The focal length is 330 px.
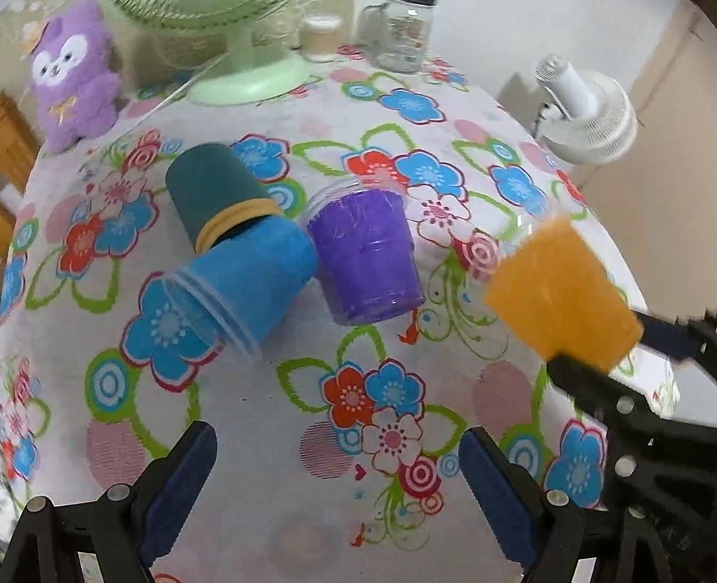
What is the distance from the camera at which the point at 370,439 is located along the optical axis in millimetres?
194

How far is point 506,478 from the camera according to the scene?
2.97 inches

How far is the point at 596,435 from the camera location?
0.212 m

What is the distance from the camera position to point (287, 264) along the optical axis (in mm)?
188

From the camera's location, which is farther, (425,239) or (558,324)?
(425,239)

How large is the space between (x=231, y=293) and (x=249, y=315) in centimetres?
1.5

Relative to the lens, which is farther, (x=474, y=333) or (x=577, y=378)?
(x=474, y=333)

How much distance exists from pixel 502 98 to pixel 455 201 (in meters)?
0.679

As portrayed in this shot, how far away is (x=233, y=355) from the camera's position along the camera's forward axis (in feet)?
0.675

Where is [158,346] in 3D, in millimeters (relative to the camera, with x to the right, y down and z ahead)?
(-144, 36, 200)

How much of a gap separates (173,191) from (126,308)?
99mm

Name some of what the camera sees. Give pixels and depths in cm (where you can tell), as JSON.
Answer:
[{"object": "purple plush toy", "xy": [72, 76]}, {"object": "white fan", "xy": [587, 113]}, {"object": "purple cup", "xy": [366, 257], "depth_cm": 18.8}, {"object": "blue cup", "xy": [237, 289], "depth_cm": 16.0}, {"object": "green desk fan", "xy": [247, 71], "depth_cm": 34.3}, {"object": "orange cup", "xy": [560, 300], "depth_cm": 12.2}]

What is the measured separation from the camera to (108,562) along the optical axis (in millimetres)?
33

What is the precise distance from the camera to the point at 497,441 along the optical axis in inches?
7.95

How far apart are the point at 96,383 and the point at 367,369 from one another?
205 millimetres

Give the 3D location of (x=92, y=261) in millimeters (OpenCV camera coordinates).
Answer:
(-237, -36, 222)

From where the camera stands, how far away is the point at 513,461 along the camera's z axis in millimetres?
197

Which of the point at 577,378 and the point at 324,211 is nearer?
the point at 577,378
